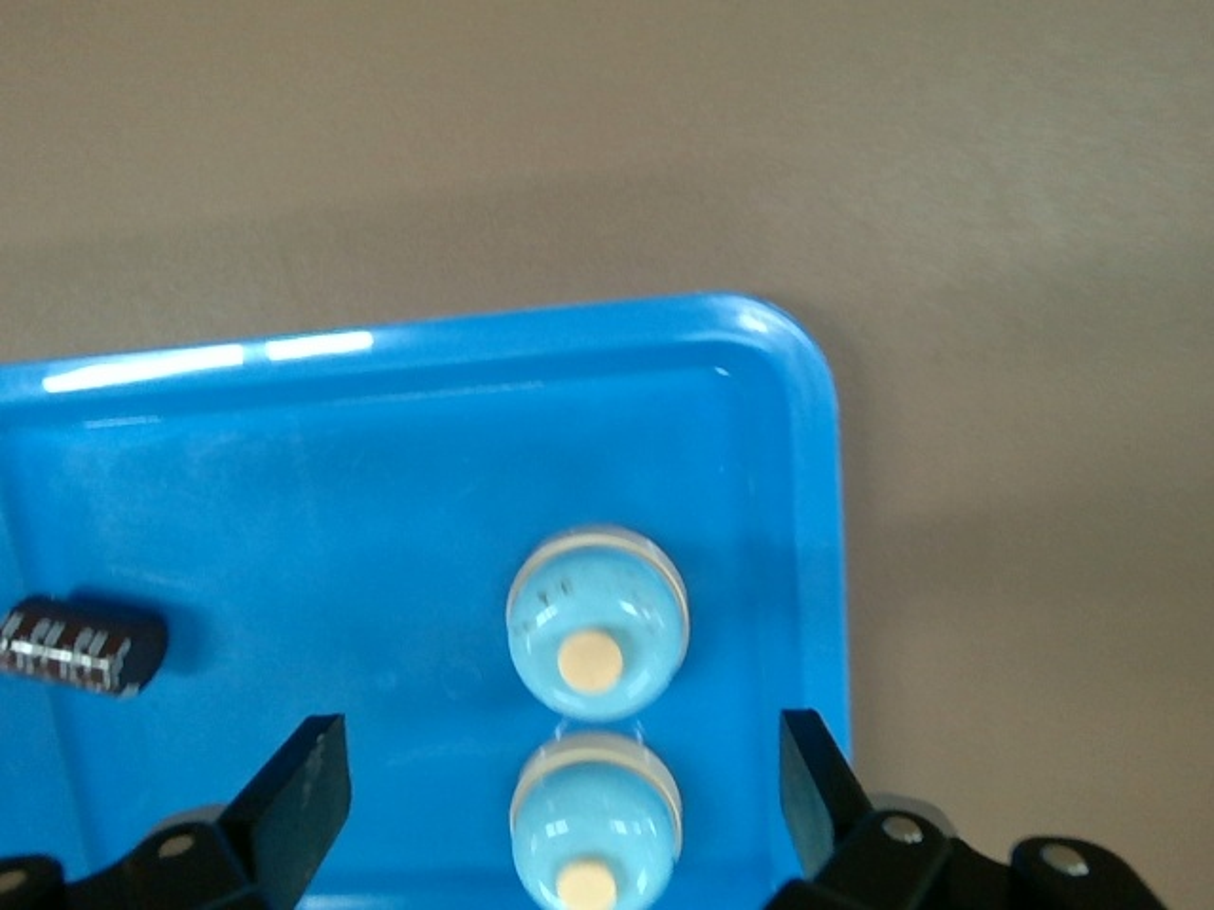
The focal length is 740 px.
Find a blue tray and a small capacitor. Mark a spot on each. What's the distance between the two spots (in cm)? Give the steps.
Blue tray: at (327, 503), depth: about 26.9 cm
Small capacitor: at (90, 645), depth: about 25.8 cm
Gap in the image plane: about 9.5 cm
Depth gap = 26.9 - 25.8 = 1.1 cm
Distance = sqrt(gap in the image plane^2 + depth gap^2) = sqrt(9.5^2 + 1.1^2) = 9.6 cm
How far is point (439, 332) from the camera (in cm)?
22.4
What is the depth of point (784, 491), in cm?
23.2
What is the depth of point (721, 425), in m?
0.251
